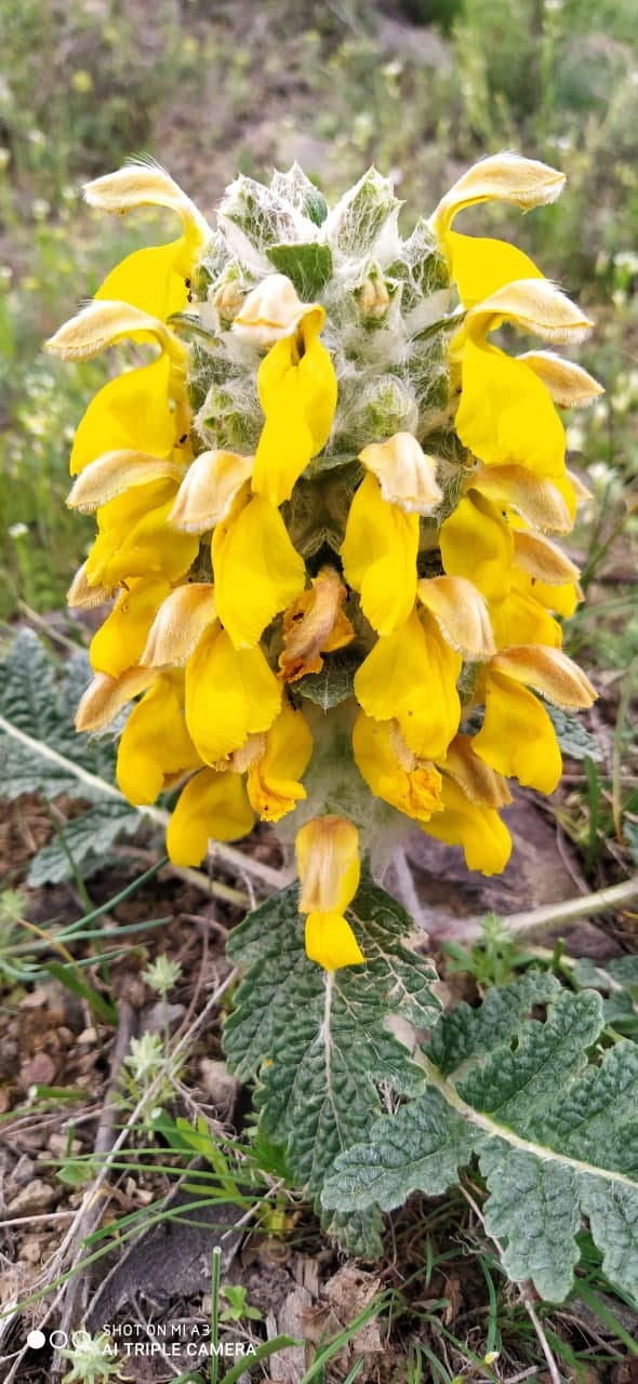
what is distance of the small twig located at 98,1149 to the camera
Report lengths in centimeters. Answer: About 28.9 centimetres.
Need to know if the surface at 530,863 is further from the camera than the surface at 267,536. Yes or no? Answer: Yes
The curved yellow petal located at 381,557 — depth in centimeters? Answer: I'd say 23.4 centimetres.
